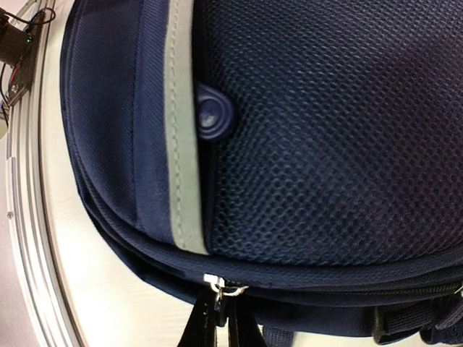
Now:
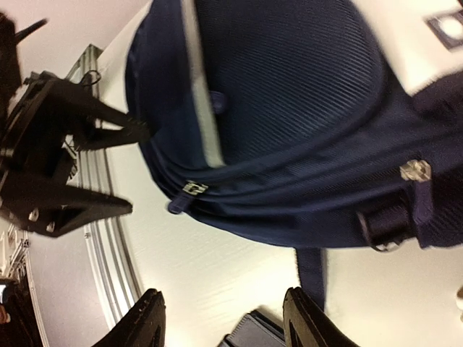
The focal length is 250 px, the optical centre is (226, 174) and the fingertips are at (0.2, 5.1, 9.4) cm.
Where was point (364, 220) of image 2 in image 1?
[382, 318]
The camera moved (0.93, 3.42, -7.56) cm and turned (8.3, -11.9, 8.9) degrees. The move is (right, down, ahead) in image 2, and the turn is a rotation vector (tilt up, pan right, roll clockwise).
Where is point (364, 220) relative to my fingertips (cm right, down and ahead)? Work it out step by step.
In image 1: (382, 318)
Lens distortion: too large to triangulate
Depth by eye ≈ 13.1 cm
Right of the camera ≈ 8.2 cm
Down from the camera ≈ 2.7 cm
Offset = (right, down, depth) − fingertips = (8.2, 2.7, 13.1) − (0.2, 5.1, 9.4) = (8.0, -2.4, 3.7) cm
Between the fingers? no
